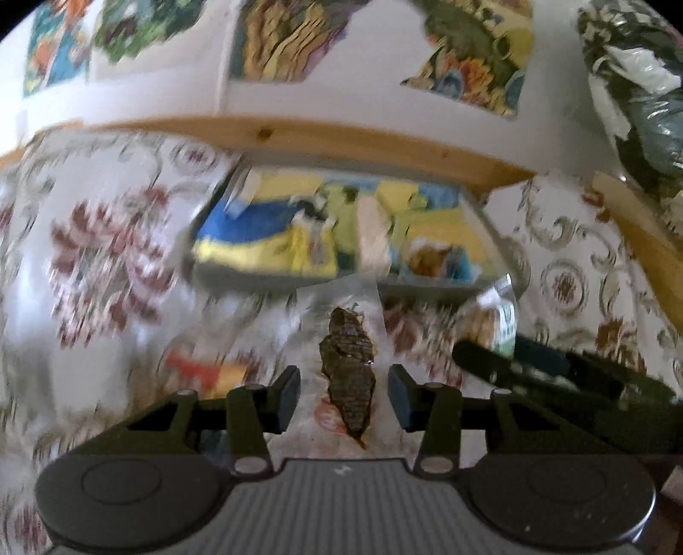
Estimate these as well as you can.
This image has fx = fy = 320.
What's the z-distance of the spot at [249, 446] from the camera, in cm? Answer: It's roughly 6.5 cm from the lens.
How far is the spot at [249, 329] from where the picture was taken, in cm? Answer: About 27.8 cm from the camera.
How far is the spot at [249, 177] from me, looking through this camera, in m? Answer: Roughly 0.422 m from the viewpoint.
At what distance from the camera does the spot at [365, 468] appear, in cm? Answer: 5.8 cm or so.
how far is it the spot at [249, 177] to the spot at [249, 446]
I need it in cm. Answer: My estimate is 42.9 cm.
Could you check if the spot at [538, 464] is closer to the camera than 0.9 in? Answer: Nope.
